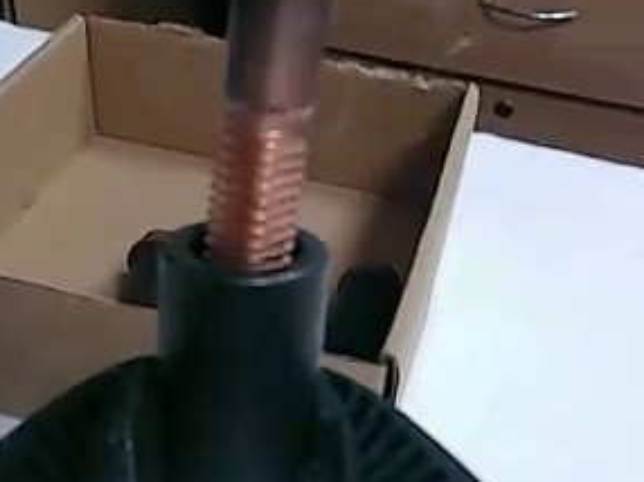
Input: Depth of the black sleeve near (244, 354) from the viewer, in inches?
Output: 4.4
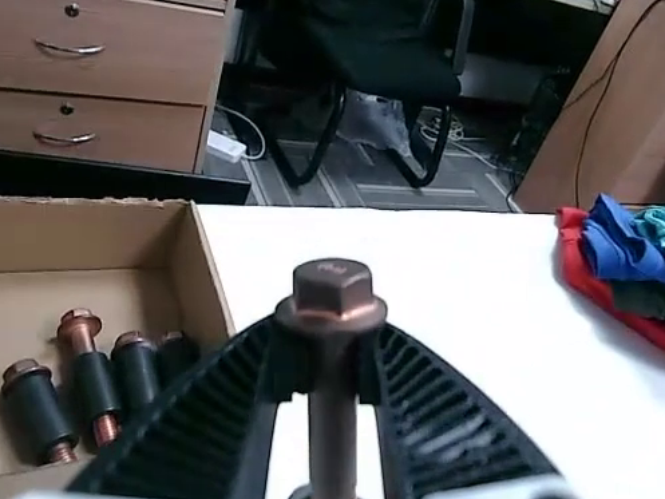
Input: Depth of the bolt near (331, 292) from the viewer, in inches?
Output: 4.7
